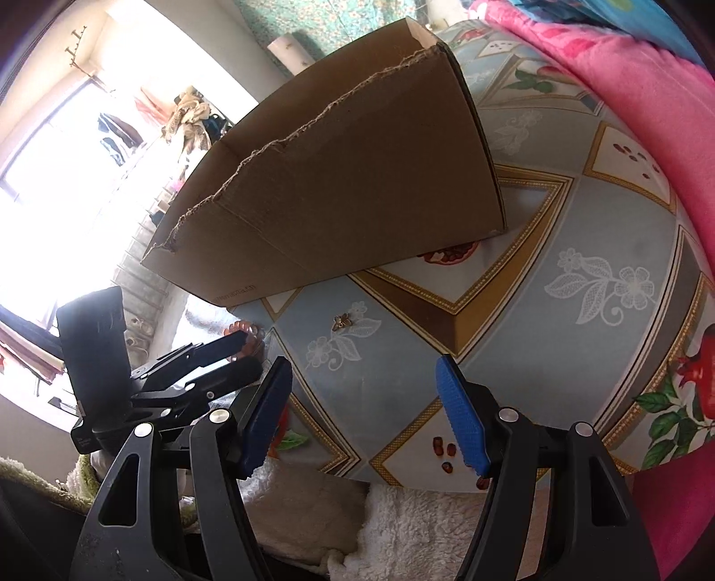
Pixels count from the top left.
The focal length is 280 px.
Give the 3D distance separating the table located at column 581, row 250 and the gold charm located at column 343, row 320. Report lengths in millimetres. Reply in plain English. Straight-line distance, the table located at column 581, row 250 to the gold charm located at column 343, row 320: 147 millimeters.
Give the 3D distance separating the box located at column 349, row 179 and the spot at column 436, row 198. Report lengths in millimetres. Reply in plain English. Straight-line distance, the box located at column 349, row 179 to the spot at column 436, row 198: 43 millimeters.
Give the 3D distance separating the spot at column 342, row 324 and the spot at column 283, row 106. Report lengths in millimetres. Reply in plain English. Straight-line distance, the spot at column 342, row 324 to the spot at column 283, row 106: 258 millimeters.
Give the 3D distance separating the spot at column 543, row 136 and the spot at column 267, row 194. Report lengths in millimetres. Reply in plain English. Straight-line distance, the spot at column 543, row 136 to the spot at column 267, row 194: 180 millimeters.
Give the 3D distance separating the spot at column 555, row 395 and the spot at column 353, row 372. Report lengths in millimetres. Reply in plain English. Straight-line distance, the spot at column 555, row 395 to the spot at column 353, row 372: 110 millimeters.
